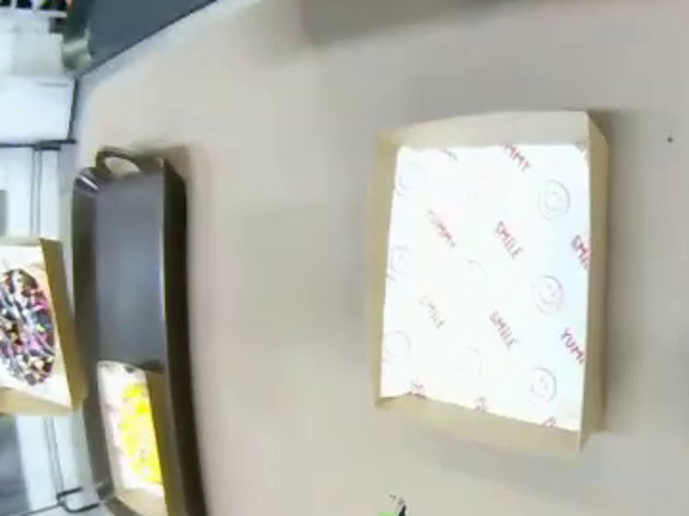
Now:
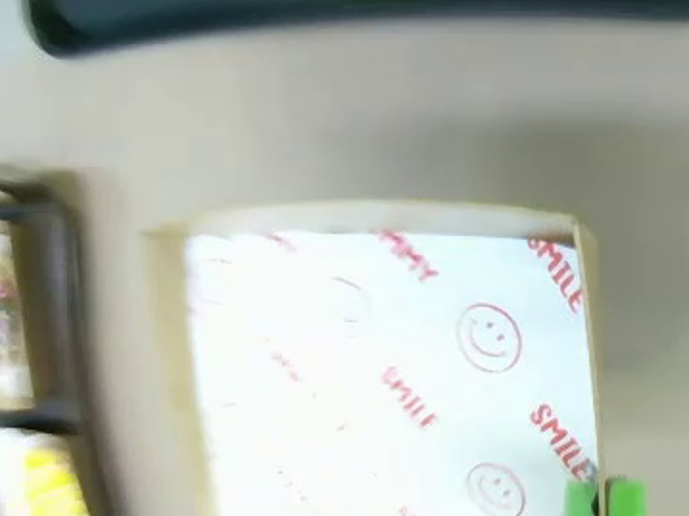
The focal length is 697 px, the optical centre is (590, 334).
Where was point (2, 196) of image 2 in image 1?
[134, 169]
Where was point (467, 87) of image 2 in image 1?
[428, 42]
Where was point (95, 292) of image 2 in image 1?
[184, 250]
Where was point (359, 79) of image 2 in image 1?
[355, 48]
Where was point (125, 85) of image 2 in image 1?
[212, 73]
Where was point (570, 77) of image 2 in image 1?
[508, 18]
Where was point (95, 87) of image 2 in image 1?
[194, 77]
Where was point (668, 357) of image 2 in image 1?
[596, 310]
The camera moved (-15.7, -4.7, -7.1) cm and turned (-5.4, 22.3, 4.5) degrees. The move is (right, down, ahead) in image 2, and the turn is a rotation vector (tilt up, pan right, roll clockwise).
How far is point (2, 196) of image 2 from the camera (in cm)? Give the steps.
Same point in image 1: (134, 169)
Lens distortion: too large to triangulate
Depth ≈ 38.7 cm
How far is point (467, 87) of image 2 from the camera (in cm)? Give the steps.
Same point in image 1: (428, 42)
Lens distortion: too large to triangulate
Depth ≈ 33.9 cm
